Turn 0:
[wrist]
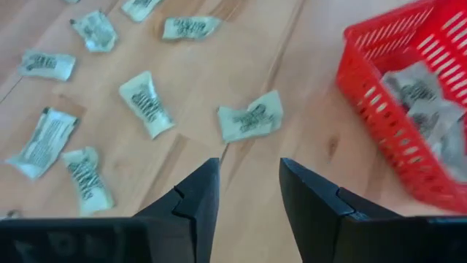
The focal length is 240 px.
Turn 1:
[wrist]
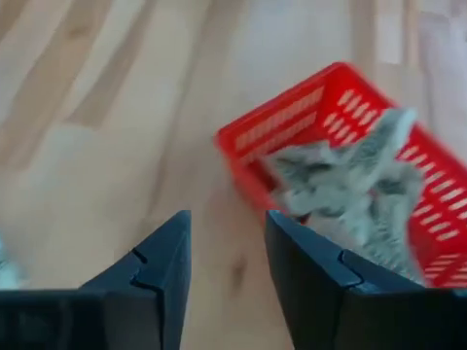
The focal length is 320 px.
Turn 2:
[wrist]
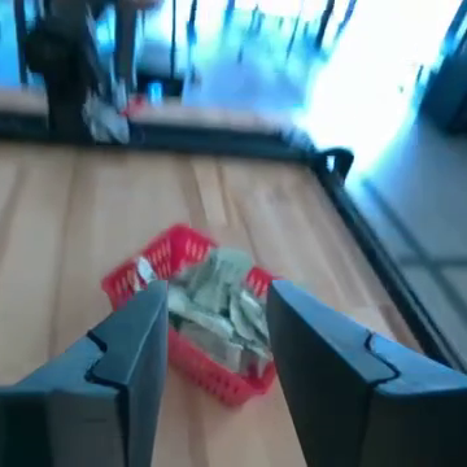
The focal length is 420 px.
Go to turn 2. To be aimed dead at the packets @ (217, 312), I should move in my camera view down.
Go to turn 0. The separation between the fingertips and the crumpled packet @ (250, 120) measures 10.0 cm.
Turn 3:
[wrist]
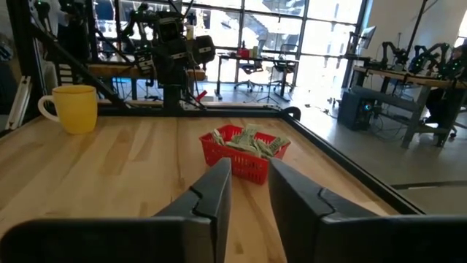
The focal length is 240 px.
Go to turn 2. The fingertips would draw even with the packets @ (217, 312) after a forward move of 19.9 cm.
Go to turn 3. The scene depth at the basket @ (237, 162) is 42.6 cm.
